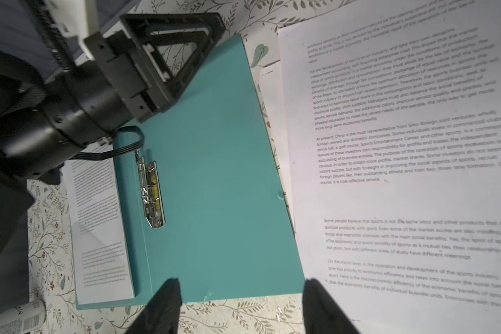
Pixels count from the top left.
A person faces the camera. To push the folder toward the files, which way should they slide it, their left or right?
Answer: left
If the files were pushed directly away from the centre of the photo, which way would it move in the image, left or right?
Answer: right
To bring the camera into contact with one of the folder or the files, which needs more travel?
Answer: the folder
